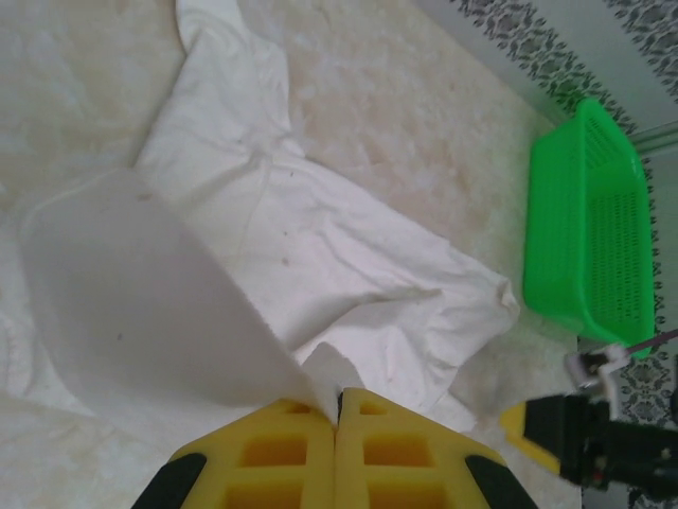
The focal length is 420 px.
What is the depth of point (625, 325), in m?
0.68
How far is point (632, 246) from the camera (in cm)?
71.4
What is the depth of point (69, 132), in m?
0.29
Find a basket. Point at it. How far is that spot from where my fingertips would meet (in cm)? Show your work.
Where the fingertips would meet: at (335, 410), depth: about 9.4 cm
Basket: at (566, 253), depth: about 57.3 cm
Forward = object depth - fingertip depth = 57.3 - 9.4 = 47.9 cm
Right of the fingertips: about 32.3 cm
Down from the fingertips: about -4.0 cm
Total distance = sqrt(forward^2 + right^2 + down^2) = sqrt(47.9^2 + 32.3^2 + (-4.0)^2) = 57.9 cm
